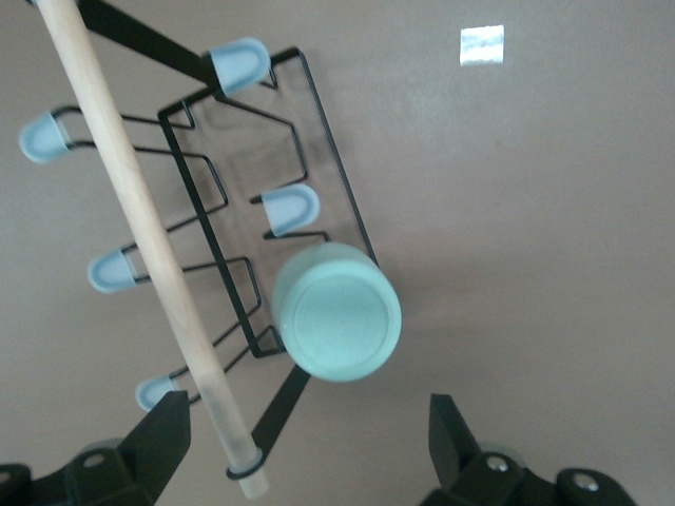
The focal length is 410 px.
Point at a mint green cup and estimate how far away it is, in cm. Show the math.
Location: (335, 308)
Opposite edges: (281, 339), (391, 284)
Span in pixels = √((391 − 281)² + (339 − 284)²) = 123 px
True span ≈ 6.3 cm
Distance from the camera = focal length × true span / span in pixels = 410 × 6.3 / 123 = 21.0 cm
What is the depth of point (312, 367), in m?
0.21
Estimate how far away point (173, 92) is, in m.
0.34
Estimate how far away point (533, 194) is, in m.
0.31
